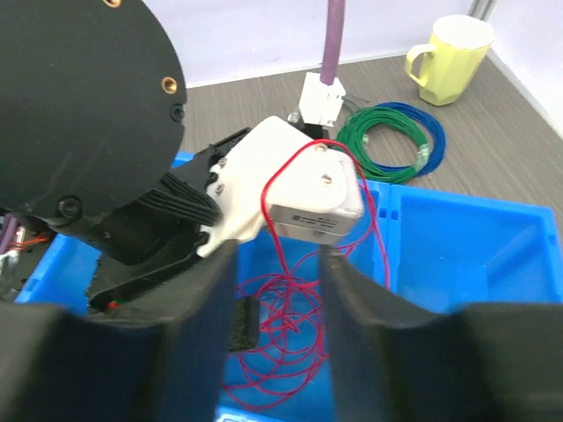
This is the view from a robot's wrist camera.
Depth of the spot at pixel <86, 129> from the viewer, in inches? 3.0
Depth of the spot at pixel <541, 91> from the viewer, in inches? 22.5
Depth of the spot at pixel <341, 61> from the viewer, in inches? 25.3
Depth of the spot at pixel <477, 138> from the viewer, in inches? 20.5
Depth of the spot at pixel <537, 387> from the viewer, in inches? 1.2
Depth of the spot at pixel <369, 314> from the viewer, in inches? 2.9
